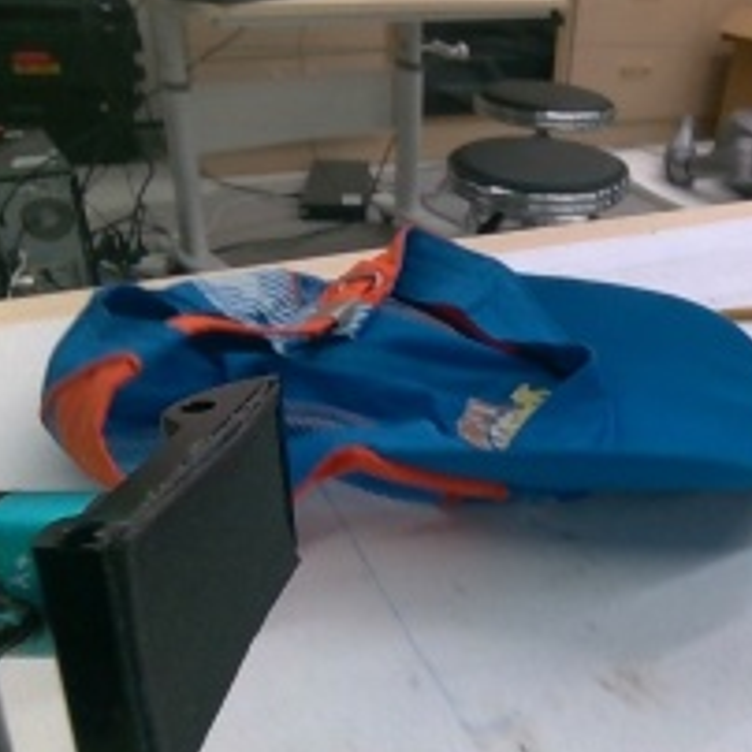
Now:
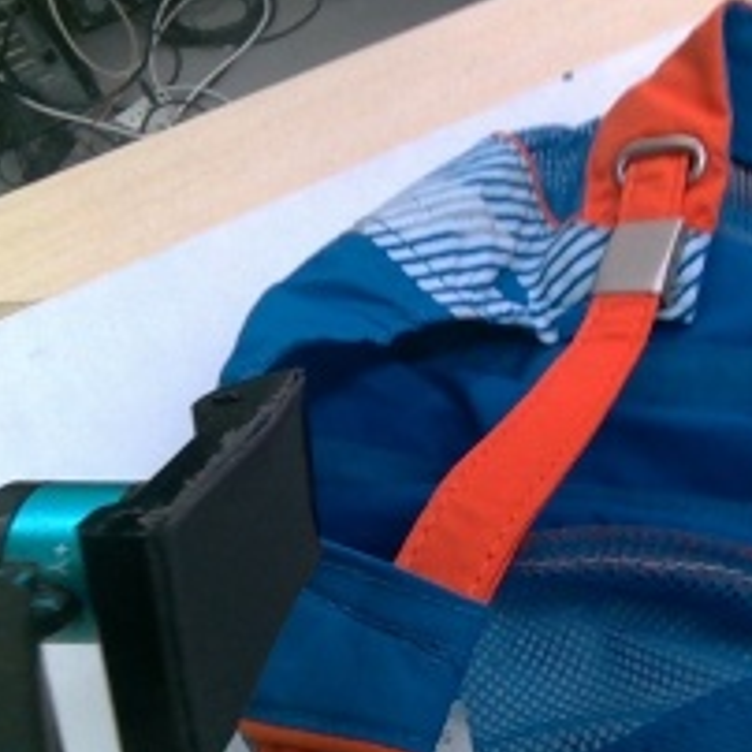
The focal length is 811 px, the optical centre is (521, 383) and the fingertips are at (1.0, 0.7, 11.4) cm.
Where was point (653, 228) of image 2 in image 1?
[344, 301]
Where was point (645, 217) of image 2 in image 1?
[343, 299]
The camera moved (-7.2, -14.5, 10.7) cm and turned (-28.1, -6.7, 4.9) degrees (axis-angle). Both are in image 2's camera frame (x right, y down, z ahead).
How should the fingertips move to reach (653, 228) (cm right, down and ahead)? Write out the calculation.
In image 1: (344, 301)
Lens distortion: small
With the camera's turn undone = (344, 301) rotated by (28.1, 6.7, -4.9) degrees = (393, -138)
Parallax in y = -138 − 228 = -366 px
Pixels from centre = -138 − 383 = -521 px
Depth = (focal length × move down − pixels from centre × move ahead) / parallax = (811 × (-14.5) − (-521) × 10.7) / (-366) = (-11759.5 − (-5574.7)) / (-366) = -6184.8 / (-366) = 16.9 cm
Right of the camera = (x − centre x) × depth / focal length = (653 − 521) × 16.9 / 811 = 2.8 cm
Down from the camera = (y − centre y) × depth / focal length = (228 − 383) × 16.9 / 811 = -3.2 cm
Offset = (right, down, depth) − fingertips = (2.8, -3.2, 16.9) − (1.0, 0.7, 11.4) = (1.8, -3.9, 5.5) cm
Would the fingertips close on that exact spot? no
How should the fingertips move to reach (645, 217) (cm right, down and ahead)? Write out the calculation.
In image 1: (343, 299)
Lens distortion: small
With the camera's turn undone = (343, 299) rotated by (28.1, 6.7, -4.9) degrees = (391, -141)
Parallax in y = -141 − 217 = -358 px
Pixels from centre = -141 − 383 = -524 px
Depth = (focal length × move down − pixels from centre × move ahead) / parallax = (811 × (-14.5) − (-524) × 10.7) / (-358) = (-11759.5 − (-5606.8)) / (-358) = -6152.7 / (-358) = 17.2 cm
Right of the camera = (x − centre x) × depth / focal length = (645 − 521) × 17.2 / 811 = 2.6 cm
Down from the camera = (y − centre y) × depth / focal length = (217 − 383) × 17.2 / 811 = -3.5 cm
Offset = (right, down, depth) − fingertips = (2.6, -3.5, 17.2) − (1.0, 0.7, 11.4) = (1.6, -4.2, 5.8) cm
Would the fingertips close on that exact spot? no
